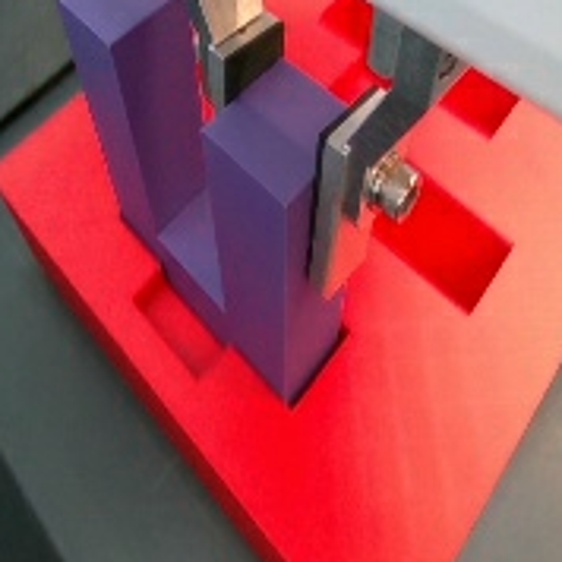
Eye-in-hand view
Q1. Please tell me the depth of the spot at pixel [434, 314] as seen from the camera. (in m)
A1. 0.192 metres

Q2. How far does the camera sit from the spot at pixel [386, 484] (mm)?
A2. 164 millimetres

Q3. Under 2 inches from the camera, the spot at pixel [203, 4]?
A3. No

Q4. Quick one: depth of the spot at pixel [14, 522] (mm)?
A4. 196 millimetres

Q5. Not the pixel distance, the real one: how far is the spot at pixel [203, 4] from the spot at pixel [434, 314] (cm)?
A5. 11.9 centimetres

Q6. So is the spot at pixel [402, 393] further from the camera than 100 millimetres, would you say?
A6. Yes

